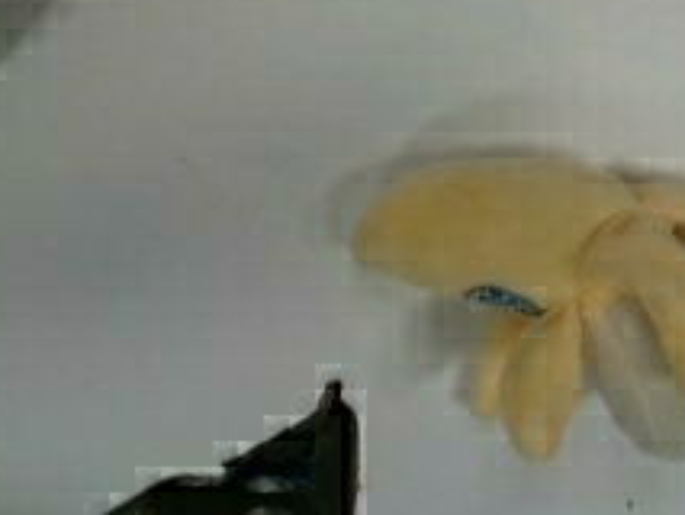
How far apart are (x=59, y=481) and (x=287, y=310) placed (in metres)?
0.080

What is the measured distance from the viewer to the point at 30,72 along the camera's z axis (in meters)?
0.303

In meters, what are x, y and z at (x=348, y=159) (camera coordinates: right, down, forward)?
(0.002, -0.029, 0.289)

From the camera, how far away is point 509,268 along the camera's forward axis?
0.905 ft

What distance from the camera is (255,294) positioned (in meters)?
0.286

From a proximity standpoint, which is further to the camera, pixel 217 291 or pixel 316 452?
pixel 217 291

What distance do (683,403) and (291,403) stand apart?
11.0 centimetres

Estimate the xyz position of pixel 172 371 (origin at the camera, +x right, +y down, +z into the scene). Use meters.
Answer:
(-0.048, 0.033, 0.286)

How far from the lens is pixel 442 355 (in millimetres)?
283

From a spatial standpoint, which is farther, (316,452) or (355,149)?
(355,149)

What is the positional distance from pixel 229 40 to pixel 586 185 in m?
0.114

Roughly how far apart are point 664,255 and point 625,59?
5.9 centimetres

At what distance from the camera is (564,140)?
0.284 meters

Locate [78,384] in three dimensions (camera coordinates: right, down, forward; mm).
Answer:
(-75, 36, 288)

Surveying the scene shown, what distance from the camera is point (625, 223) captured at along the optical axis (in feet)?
0.906

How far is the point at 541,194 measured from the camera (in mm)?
278

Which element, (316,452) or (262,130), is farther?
(262,130)

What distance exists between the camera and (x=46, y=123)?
0.983 ft

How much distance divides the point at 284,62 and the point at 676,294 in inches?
5.19

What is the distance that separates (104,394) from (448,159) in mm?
119

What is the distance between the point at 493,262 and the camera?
0.905 ft
